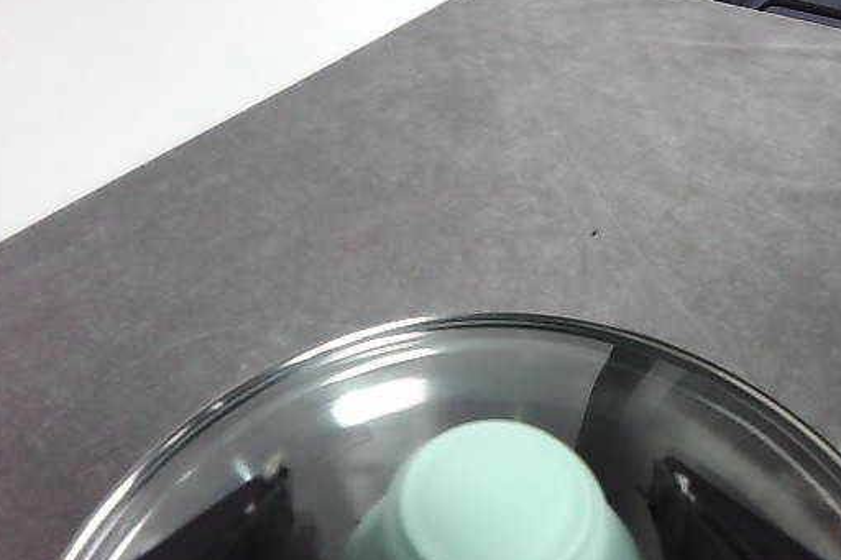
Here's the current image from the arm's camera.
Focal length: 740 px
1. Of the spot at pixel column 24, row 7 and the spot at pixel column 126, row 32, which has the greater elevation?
the spot at pixel column 24, row 7
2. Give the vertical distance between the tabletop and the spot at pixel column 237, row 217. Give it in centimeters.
0 cm
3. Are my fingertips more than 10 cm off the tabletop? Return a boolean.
true
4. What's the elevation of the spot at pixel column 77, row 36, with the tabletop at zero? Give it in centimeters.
9 cm
